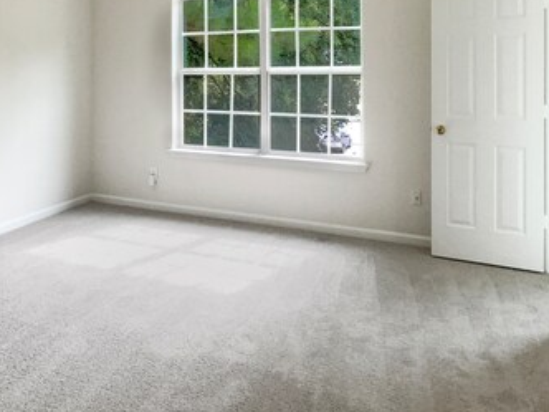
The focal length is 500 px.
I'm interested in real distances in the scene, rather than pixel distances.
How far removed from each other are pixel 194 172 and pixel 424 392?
3.21m

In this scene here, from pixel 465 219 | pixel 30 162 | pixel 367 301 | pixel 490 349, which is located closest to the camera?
pixel 490 349

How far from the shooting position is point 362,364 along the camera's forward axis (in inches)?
92.9

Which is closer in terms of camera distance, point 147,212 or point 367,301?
point 367,301

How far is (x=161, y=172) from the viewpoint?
4.96 m

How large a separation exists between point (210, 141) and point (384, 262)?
2.11m

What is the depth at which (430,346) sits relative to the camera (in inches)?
99.9

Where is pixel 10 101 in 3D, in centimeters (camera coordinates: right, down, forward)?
(-229, -91, 411)

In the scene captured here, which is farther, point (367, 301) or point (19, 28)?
point (19, 28)

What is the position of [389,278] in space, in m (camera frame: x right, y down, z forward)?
(0.75, 0.46, 3.40)

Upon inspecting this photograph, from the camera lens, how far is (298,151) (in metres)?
4.51

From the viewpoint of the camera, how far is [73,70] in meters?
4.79

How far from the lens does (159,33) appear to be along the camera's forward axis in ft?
15.5

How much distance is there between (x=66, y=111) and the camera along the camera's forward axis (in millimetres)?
4791

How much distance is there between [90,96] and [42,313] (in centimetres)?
295

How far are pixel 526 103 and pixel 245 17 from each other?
8.18 ft

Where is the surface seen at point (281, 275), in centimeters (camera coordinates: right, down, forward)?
(4, 45, 344)

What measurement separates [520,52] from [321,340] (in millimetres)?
2351

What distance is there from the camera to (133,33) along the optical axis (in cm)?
483

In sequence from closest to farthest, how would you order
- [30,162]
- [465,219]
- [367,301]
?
[367,301]
[465,219]
[30,162]

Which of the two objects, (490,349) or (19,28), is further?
(19,28)

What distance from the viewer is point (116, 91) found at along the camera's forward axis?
16.4ft

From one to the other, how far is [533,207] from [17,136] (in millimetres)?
4141
